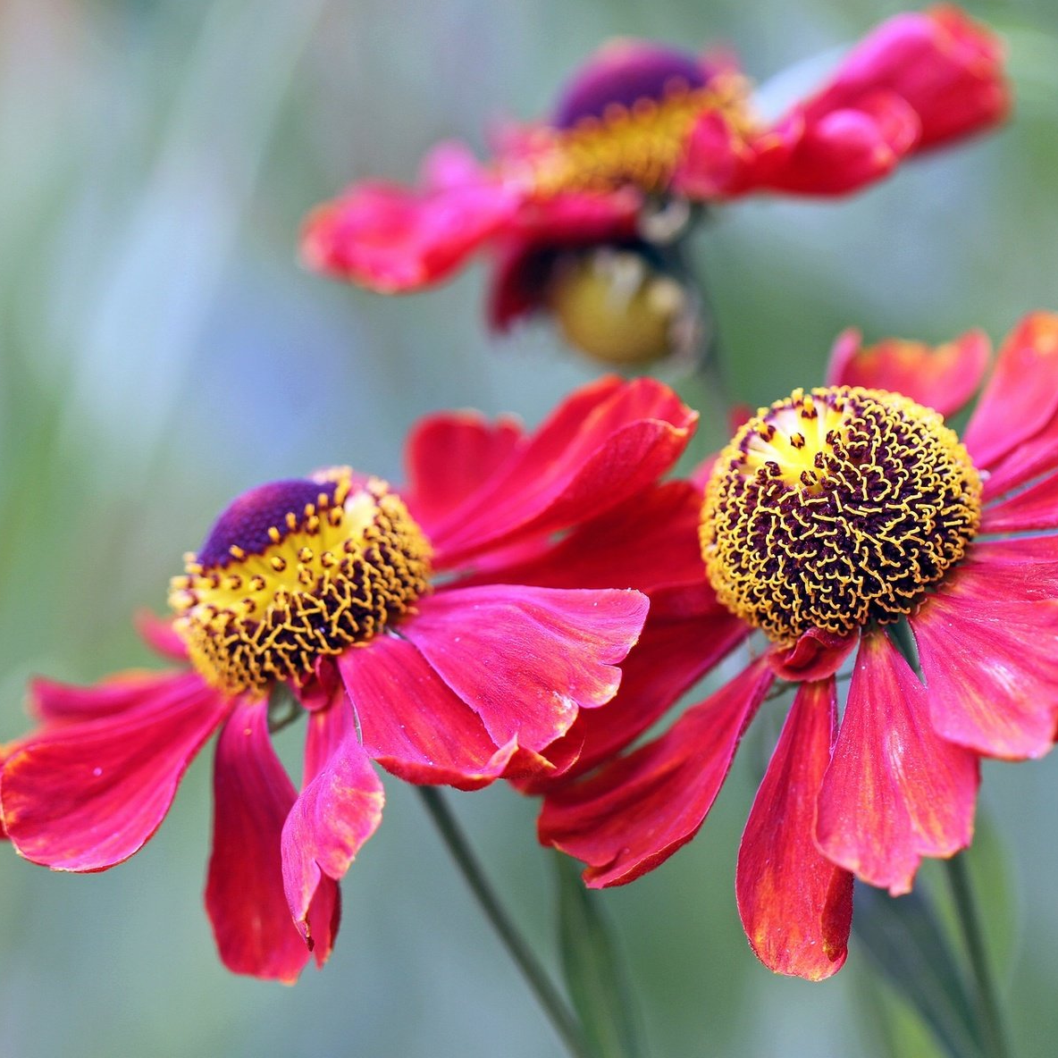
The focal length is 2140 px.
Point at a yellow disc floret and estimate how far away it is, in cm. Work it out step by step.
Position in the image: (837, 511)
Opposite edges: (707, 573), (964, 449)
Size in the image = √((964 - 707)² + (573 - 449)²) = 285 px
Physical size ≈ 1.8 cm
Distance from the camera = focal length · physical size / size in the image = 2140 · 1.8 / 285 = 13.5 cm
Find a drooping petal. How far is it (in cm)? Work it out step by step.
Position in the image: (791, 854)
Opposite edges: (791, 974), (801, 686)
Size in the image = √((801 - 791)² + (974 - 686)²) = 288 px
Physical size ≈ 1.6 cm
Distance from the camera = focal length · physical size / size in the image = 2140 · 1.6 / 288 = 11.9 cm
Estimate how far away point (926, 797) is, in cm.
11.7
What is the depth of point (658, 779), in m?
0.13
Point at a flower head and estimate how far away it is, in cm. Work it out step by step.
Position in the image: (343, 662)
Opposite edges: (39, 863), (693, 420)
Size in the image = √((693 - 39)² + (863 - 420)²) = 790 px
Physical size ≈ 5.2 cm
Distance from the camera = focal length · physical size / size in the image = 2140 · 5.2 / 790 = 14.1 cm
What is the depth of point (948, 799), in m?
0.12
